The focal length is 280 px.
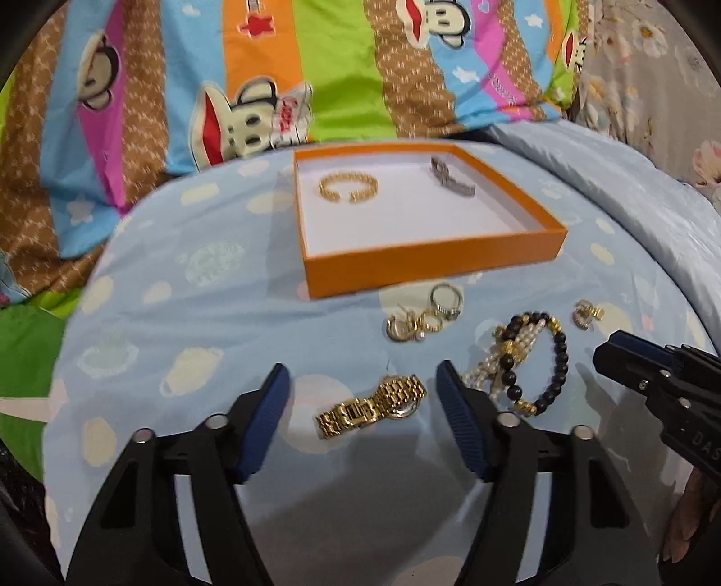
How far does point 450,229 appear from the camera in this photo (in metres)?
0.222

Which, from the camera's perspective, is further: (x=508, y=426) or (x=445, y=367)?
(x=445, y=367)

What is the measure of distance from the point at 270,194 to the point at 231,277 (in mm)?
124

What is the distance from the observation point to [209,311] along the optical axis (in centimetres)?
16.3

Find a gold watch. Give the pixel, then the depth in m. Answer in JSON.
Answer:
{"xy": [374, 404], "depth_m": 0.121}

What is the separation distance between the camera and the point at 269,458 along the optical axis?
0.346 ft

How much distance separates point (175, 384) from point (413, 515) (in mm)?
141

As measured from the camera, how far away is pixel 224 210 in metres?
0.250

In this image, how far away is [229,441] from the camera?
6.6 cm

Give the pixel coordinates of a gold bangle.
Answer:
[348,187]

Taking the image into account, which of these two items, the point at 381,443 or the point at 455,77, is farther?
the point at 455,77

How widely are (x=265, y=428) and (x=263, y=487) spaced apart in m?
0.043

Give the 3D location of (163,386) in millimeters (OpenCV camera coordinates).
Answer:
(-114, 54, 125)

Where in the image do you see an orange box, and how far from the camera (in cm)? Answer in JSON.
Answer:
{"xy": [433, 259], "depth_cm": 16.5}

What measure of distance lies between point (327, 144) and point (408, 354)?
0.388 meters

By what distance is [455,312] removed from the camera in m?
0.159

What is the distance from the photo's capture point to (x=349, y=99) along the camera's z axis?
40.2 centimetres

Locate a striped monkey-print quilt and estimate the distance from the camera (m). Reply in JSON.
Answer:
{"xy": [316, 68], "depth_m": 0.356}

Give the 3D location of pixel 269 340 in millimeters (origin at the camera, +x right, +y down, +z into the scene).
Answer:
(-52, 27, 150)

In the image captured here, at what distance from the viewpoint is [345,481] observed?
100mm

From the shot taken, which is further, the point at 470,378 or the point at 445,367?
the point at 470,378
